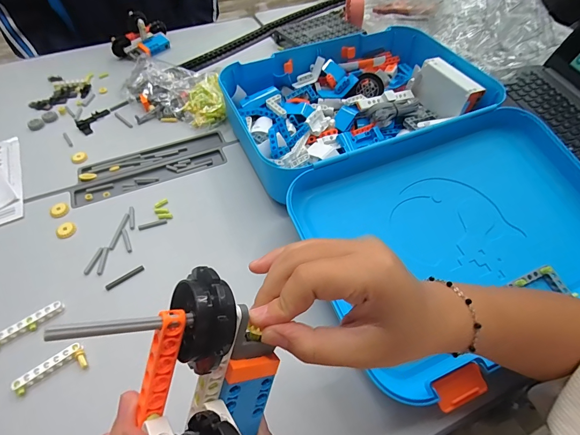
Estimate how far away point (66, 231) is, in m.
0.470
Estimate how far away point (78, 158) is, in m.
0.562
